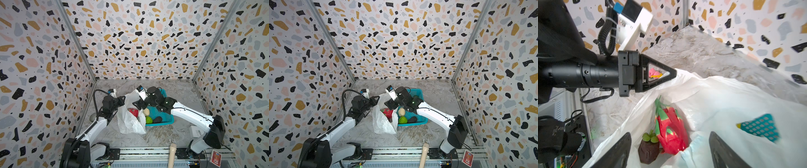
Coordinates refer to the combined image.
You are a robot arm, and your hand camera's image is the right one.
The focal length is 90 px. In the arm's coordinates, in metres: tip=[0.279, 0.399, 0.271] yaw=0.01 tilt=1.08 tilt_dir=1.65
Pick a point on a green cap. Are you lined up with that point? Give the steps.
Green cap: at (653, 139)
Spot straight below the gripper: (678, 146)
Gap right in the picture ≈ -0.066 m
Gap up in the picture ≈ 0.016 m
Picture right, in the arm's axes = (cos(yaw), sin(yaw)) = (cos(0.01), sin(0.01)) = (1.000, 0.010)
Picture up, in the arm's axes = (-sin(yaw), cos(yaw)) = (-0.010, 1.000)
Move = gap right × picture right + gap up × picture up = -0.066 × (1.000, 0.010) + 0.016 × (-0.010, 1.000) = (-0.066, 0.015) m
Target = tip + move = (0.279, 0.399) + (-0.066, 0.015) = (0.213, 0.414) m
Length of the move = √((-0.066)² + 0.015²) = 0.068 m
Lined up (within 0.02 m)? 0.068 ≥ 0.02, so no
